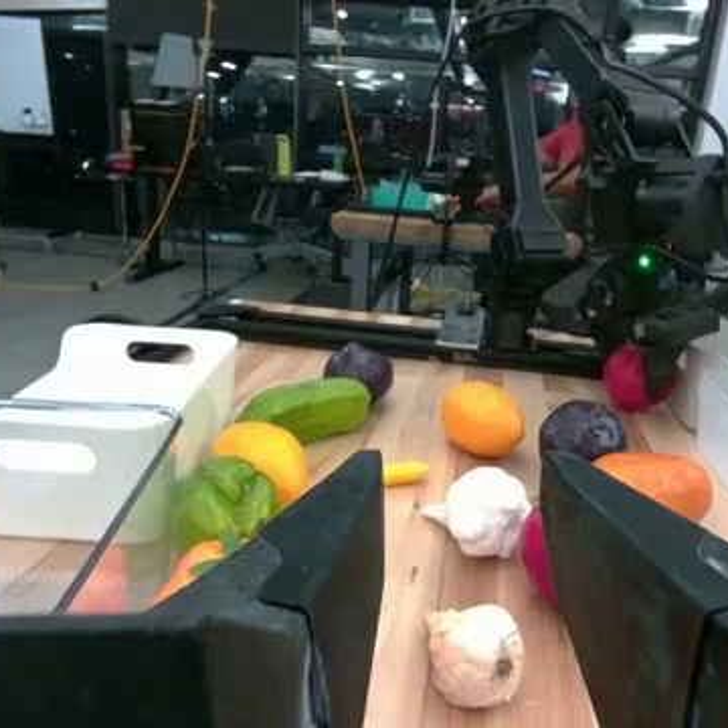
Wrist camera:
- Looking at the gripper, is the orange fruit seen at x=660, y=474 off to its left or its right?
= right
- Looking down the gripper's axis, how far ahead of the tips is the orange fruit seen at x=660, y=474? Report lengths in cm. Digits only.
= 27.4
- What's the z-distance of the produce seen at x=474, y=638 from the camera? Report lengths in cm. Digits only.
= 29.7
- Does the produce seen at x=474, y=638 appear on the right-hand side relative to the gripper? Return a boolean.
= true
